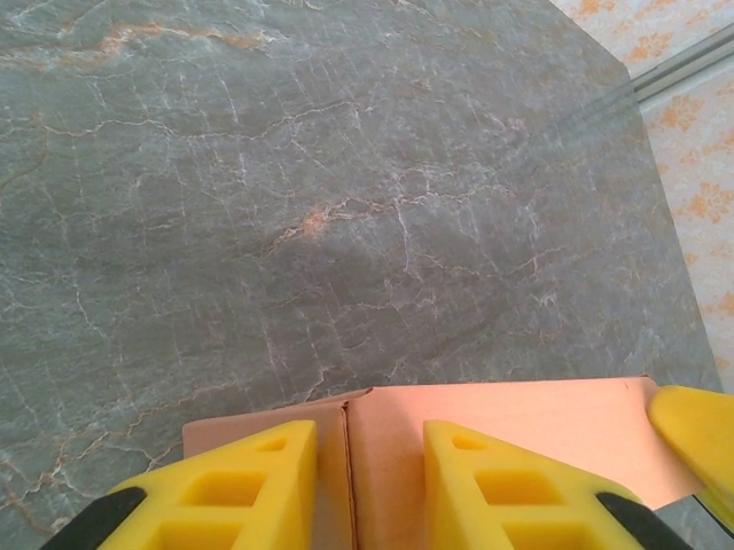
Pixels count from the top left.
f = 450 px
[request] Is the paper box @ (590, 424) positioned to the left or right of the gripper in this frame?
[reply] right
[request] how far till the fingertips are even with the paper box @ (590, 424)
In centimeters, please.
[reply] 3.5
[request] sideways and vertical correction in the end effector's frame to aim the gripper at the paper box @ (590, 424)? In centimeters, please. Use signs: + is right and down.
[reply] [6.8, 2.8]
